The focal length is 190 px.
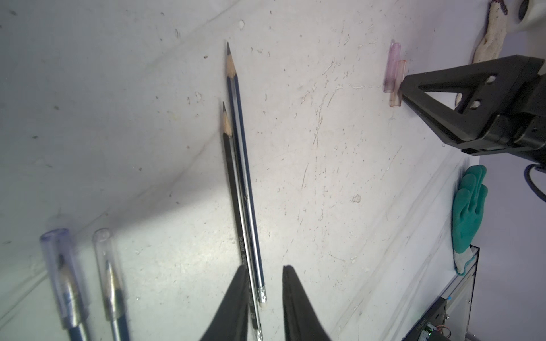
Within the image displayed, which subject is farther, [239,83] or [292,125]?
[292,125]

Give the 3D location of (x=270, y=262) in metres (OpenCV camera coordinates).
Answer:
(0.001, 0.077, 0.165)

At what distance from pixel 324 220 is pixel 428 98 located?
0.157m

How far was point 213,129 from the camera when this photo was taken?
0.127m

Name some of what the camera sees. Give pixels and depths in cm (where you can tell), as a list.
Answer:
- clear cap (106,256)
- blue-tinted cap (60,260): 9.7 cm

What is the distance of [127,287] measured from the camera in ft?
0.374

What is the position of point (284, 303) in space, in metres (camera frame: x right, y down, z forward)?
(0.007, 0.059, 0.089)

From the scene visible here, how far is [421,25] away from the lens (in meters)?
0.235

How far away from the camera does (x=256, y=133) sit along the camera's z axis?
143 mm

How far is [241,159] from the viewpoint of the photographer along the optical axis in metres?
0.135

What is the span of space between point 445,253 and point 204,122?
515 mm

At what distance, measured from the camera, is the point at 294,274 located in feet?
0.284

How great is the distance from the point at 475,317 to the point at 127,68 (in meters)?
0.948

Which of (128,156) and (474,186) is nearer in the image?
(128,156)

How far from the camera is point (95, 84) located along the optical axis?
9.6 centimetres

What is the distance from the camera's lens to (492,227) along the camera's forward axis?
1.547ft

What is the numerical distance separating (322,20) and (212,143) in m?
0.133

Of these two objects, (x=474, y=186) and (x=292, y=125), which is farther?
(x=474, y=186)
